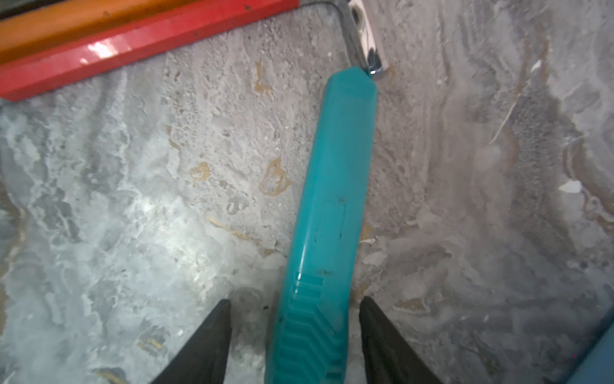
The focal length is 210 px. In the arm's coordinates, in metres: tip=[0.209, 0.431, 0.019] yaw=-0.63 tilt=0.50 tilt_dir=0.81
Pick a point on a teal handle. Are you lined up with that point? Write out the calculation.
Teal handle: at (308, 352)
Going straight down, the gripper lands at: (289, 310)
Gap right in the image ~ 0.007 m
Gap up in the image ~ -0.011 m
Image right, in the arm's axes = (cos(yaw), sin(yaw)) = (cos(-0.63), sin(-0.63)) = (0.808, -0.589)
Image up, in the arm's axes = (-sin(yaw), cos(yaw)) = (0.589, 0.808)
Move = gap right * image right + gap up * image up = 0.007 * (0.808, -0.589) + (-0.011) * (0.589, 0.808) = (-0.001, -0.013) m
Goal = tip + move = (0.209, 0.431) + (-0.001, -0.013) = (0.208, 0.418) m
Length of the move = sqrt((-0.001)**2 + (-0.013)**2) = 0.013 m
Lined up (within 0.02 m)? 0.013 < 0.02, so yes
